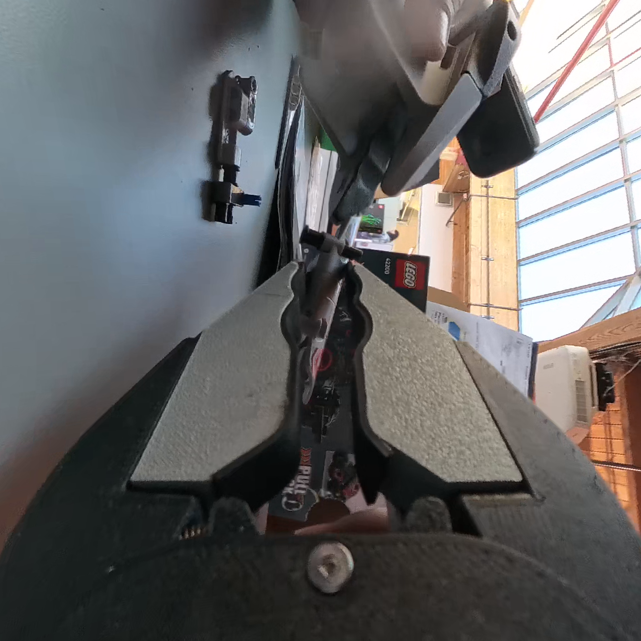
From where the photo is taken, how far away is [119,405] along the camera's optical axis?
79 millimetres

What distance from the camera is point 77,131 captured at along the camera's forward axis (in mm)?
78

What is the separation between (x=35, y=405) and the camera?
3.11 inches

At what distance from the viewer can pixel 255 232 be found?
0.231m

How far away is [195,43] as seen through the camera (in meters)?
0.124

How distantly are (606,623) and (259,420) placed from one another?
0.056 meters

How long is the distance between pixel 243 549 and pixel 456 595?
0.090 feet

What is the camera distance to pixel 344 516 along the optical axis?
0.351 metres

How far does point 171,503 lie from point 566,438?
7.0cm

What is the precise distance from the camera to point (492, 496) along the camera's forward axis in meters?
0.063

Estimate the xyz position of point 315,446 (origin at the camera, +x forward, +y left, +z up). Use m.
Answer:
(0.361, 0.004, -0.115)

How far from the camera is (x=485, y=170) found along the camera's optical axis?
262 mm

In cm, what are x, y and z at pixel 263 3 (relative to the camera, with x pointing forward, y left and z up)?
(18.7, 2.9, 16.1)

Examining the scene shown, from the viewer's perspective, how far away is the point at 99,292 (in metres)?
0.093

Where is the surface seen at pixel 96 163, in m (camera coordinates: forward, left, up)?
(0.085, 0.050, 0.036)
